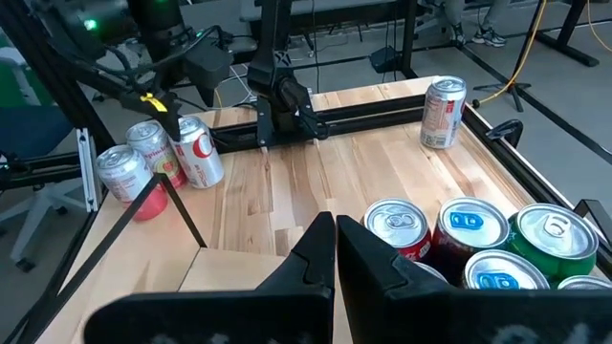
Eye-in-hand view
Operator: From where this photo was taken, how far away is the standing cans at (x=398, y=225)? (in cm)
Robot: 26.6 centimeters or so.
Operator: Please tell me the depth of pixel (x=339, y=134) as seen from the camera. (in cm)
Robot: The depth is 65.7 centimeters.
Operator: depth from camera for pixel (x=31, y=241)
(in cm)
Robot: Maybe 162.6 centimeters.
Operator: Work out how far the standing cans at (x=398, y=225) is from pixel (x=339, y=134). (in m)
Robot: Just about 0.412 meters.
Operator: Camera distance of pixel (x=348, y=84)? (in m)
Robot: About 2.670 meters.
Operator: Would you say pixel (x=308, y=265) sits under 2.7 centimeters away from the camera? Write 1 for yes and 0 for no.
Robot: 0
